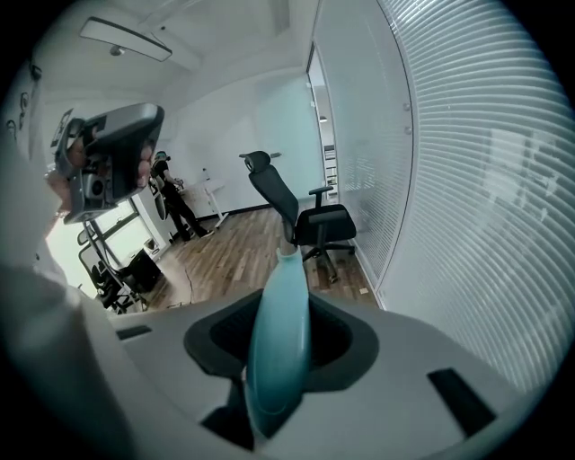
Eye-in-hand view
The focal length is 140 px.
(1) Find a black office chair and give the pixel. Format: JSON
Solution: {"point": [311, 219]}
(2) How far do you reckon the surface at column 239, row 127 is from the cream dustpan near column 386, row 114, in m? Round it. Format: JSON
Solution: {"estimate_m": null}
